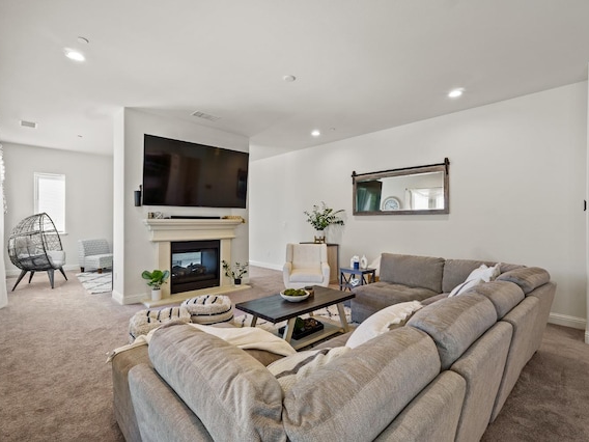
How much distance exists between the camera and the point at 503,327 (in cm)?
149

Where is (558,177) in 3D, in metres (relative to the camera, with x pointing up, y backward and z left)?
(0.49, -3.52, -2.98)

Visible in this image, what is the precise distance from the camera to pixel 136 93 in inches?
141

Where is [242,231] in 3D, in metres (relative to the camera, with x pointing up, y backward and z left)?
(-0.19, -5.36, 0.94)

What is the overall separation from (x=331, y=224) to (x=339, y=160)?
1.21 meters

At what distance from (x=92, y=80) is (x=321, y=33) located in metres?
2.53

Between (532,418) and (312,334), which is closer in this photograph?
(532,418)

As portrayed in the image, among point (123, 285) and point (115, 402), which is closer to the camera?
point (115, 402)

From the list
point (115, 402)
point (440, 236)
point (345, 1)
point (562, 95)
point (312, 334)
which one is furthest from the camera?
point (440, 236)

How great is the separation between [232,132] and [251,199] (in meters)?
2.54

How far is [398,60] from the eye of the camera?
291 centimetres

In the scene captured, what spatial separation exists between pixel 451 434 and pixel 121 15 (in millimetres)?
3103

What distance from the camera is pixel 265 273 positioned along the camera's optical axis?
6.41 meters

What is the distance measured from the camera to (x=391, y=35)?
2.52 metres

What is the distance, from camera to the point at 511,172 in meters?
3.83

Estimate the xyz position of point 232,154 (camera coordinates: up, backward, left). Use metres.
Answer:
(1.13, -5.10, 1.05)

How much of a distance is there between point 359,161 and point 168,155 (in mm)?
3138

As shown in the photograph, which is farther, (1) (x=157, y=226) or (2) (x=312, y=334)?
(1) (x=157, y=226)

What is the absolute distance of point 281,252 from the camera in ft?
22.1

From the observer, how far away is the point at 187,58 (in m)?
2.82

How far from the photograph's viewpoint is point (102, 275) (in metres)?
5.99

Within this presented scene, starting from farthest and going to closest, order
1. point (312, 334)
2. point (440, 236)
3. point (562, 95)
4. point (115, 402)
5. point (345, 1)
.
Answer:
point (440, 236), point (562, 95), point (312, 334), point (345, 1), point (115, 402)

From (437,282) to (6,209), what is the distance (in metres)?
7.64
